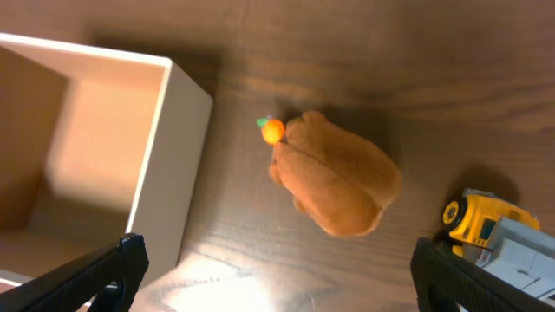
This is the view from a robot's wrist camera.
Input: Determine whether the brown toy is within 4.8 cm of the end-effector fingertips.
Output: no
